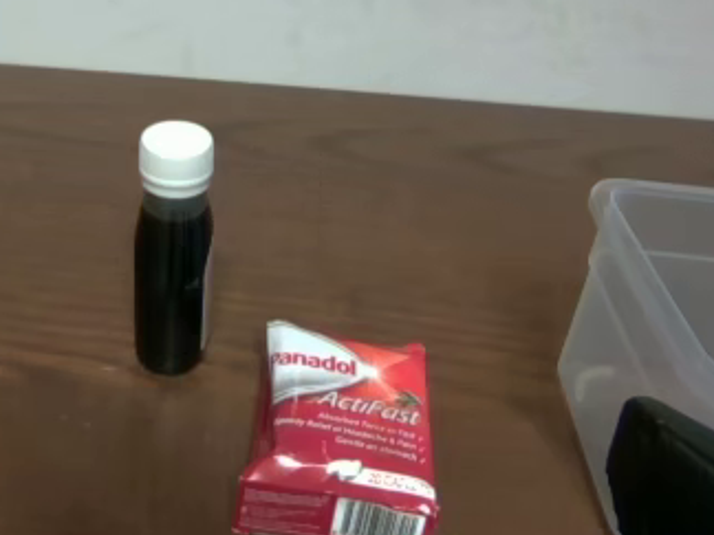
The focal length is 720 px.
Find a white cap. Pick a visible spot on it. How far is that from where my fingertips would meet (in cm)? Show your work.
Where the fingertips would meet: at (247, 440), depth: about 9.5 cm
White cap: at (177, 144), depth: about 28.0 cm
Ahead = object depth - fingertip depth = 28.0 - 9.5 = 18.5 cm
Right of the fingertips: about -2.9 cm
Down from the fingertips: about -5.0 cm
Distance = sqrt(ahead^2 + right^2 + down^2) = sqrt(18.5^2 + (-2.9)^2 + (-5.0)^2) = 19.4 cm
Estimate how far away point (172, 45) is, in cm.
58.5
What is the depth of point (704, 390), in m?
0.218
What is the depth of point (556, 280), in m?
0.408
